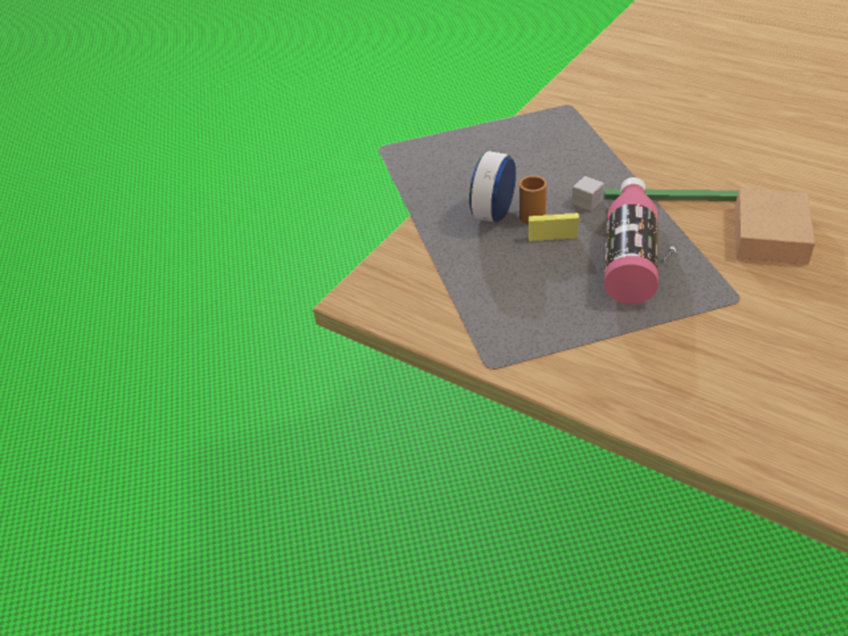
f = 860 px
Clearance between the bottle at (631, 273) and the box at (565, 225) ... 3.4 cm
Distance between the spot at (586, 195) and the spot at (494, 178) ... 13.1 cm
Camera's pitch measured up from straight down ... 47°
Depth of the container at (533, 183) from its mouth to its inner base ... 4.6 cm
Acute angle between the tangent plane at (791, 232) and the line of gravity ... 90°
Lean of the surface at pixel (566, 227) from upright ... 0°
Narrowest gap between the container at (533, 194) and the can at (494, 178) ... 1.5 cm
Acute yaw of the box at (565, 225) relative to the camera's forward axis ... 87°
